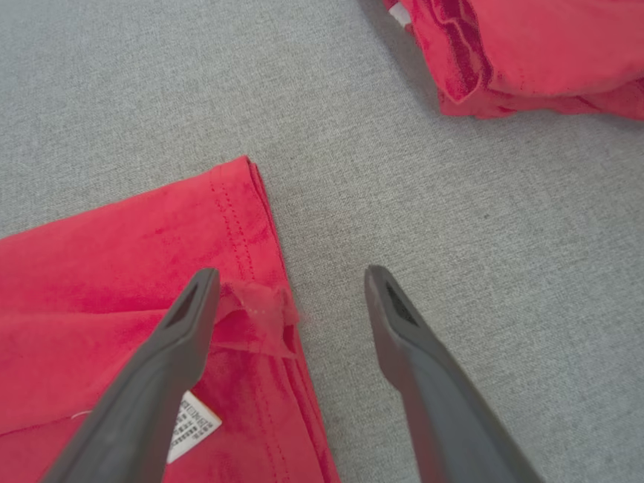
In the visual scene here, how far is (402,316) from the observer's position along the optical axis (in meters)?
0.09

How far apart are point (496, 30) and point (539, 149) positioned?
59mm

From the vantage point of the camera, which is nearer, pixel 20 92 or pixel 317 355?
pixel 317 355

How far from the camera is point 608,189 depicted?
16.1 centimetres

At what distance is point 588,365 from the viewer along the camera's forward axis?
138 millimetres

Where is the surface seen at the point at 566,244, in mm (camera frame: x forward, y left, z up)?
(153, -100, -1)

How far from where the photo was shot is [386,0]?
206 mm

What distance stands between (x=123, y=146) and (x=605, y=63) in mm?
210

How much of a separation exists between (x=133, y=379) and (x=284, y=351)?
0.08 metres

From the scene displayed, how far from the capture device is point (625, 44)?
0.469 feet

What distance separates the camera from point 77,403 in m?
0.13

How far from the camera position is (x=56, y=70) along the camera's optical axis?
0.21 m

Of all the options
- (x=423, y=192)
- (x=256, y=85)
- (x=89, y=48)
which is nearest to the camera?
(x=423, y=192)

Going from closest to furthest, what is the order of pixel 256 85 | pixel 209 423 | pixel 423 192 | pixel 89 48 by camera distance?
1. pixel 209 423
2. pixel 423 192
3. pixel 256 85
4. pixel 89 48

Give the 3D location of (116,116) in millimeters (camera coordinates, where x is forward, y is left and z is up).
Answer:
(190, 109, 66)

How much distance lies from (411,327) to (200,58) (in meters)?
0.19

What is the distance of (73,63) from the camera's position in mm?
212

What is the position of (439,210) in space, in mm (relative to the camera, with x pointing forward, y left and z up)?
(160, -50, 13)

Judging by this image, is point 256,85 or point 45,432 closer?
point 45,432

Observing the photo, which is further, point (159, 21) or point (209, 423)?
point (159, 21)

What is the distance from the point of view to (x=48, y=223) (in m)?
0.16

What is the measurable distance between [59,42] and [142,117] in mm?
101
